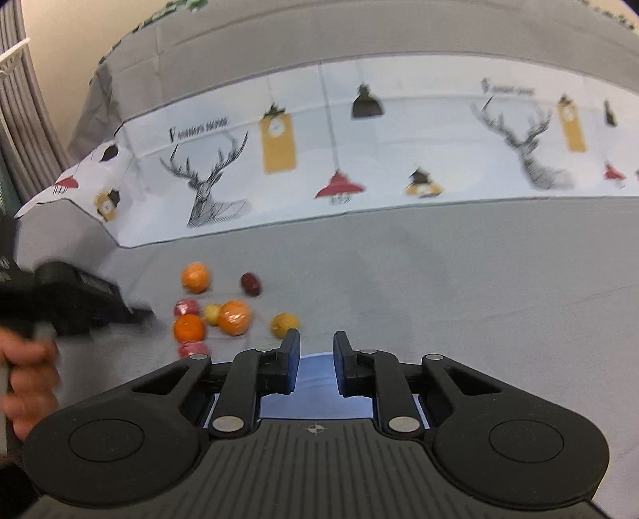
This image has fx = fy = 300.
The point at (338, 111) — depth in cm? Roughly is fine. 48 cm.
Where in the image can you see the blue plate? (316, 389)
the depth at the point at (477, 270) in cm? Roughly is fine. 31 cm.
